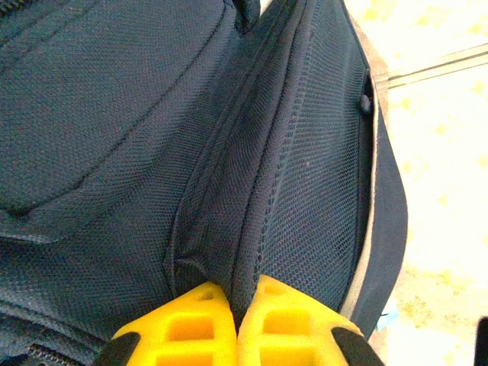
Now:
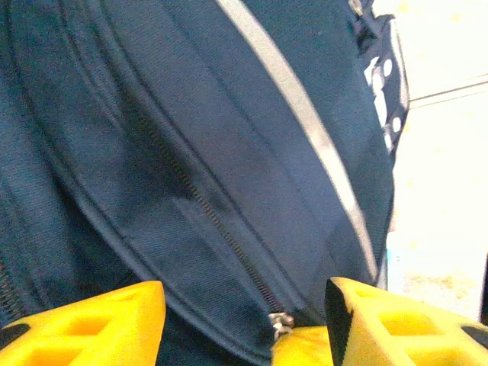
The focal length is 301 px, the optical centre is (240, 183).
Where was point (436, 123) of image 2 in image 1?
[439, 98]
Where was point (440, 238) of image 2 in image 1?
[437, 229]
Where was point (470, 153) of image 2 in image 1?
[475, 134]
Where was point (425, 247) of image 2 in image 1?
[421, 238]
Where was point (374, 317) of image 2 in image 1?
on the gripper
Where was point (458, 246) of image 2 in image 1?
[456, 239]
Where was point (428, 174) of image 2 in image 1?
[427, 157]
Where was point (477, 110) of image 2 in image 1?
[487, 83]
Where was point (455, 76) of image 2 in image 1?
[462, 43]
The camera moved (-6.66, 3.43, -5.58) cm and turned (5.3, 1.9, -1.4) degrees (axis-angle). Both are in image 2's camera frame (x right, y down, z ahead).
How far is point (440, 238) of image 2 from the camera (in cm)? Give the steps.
In image 1: (437, 229)
Lens distortion: small
Without the rotation = (437, 229) rotated by (-5.3, -1.9, 1.4) degrees = (425, 261)
Parallax in y = 261 − 238 = 23 px
Pixels from centre = 261 − 183 = 78 px
Depth = (focal length × move down − pixels from centre × move ahead) ÷ parallax = (301 × 3.43 − 78 × (-5.58)) ÷ 23 = (1032.43 − (-435.24)) ÷ 23 = 1467.67 ÷ 23 = 63.8 cm
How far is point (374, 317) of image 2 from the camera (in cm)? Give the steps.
In image 1: it moves with the camera, so can't triangulate
Depth by eye ≈ 6.6 cm
